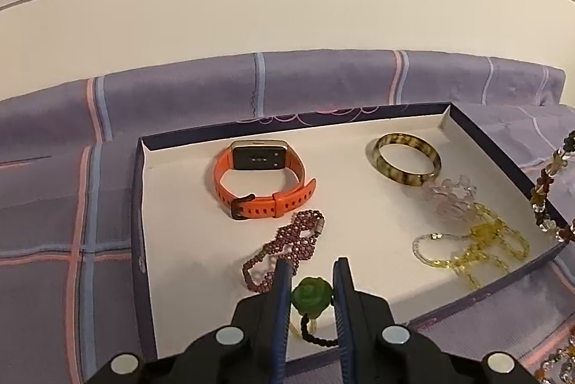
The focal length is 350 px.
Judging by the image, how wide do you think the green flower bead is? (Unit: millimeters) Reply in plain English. The width of the green flower bead is 15 millimeters.
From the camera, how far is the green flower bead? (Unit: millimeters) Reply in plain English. The distance between the lens and the green flower bead is 120 millimeters.
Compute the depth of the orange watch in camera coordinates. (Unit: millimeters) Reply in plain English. The range from the camera to the orange watch is 257 millimeters.
